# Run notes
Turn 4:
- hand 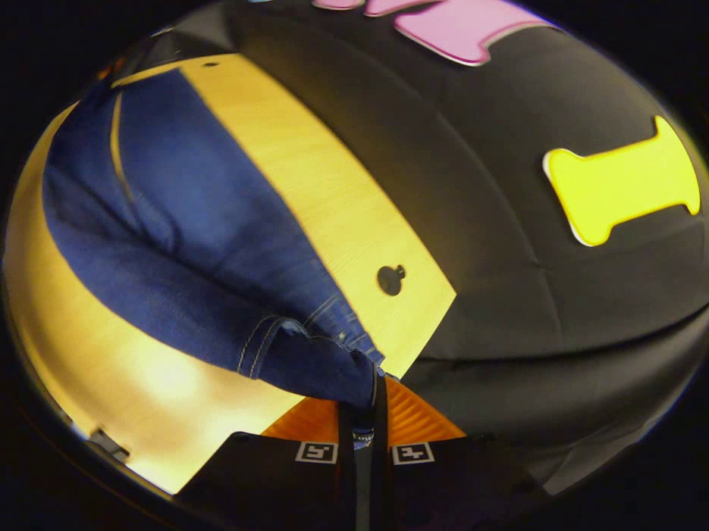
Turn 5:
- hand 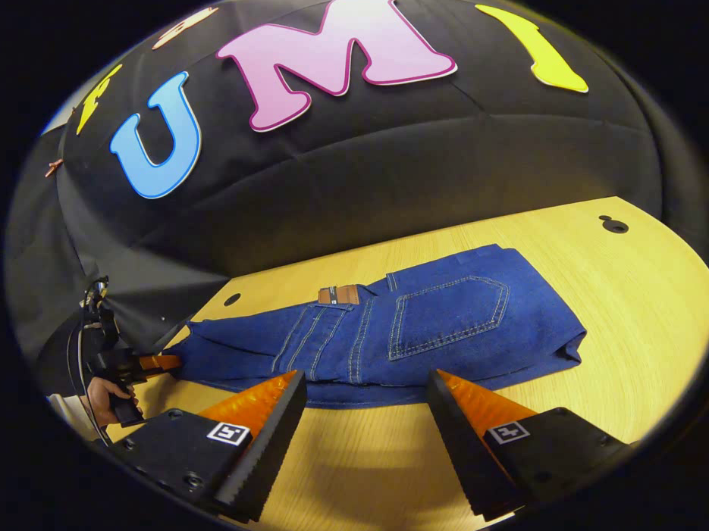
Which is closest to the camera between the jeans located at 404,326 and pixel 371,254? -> The jeans located at 404,326
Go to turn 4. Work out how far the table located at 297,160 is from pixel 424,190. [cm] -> 22.9 centimeters
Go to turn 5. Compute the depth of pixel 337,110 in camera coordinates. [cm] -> 31.1 centimeters
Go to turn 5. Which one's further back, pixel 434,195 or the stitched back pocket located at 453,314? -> Pixel 434,195
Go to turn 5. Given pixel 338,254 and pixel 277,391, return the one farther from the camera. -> Pixel 338,254
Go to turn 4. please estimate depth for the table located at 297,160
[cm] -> 38.2 centimeters
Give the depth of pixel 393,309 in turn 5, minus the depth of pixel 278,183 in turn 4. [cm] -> -7.5 centimeters
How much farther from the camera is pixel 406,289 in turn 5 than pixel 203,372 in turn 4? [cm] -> 9.2 centimeters
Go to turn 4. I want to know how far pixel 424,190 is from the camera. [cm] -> 39.1 centimeters
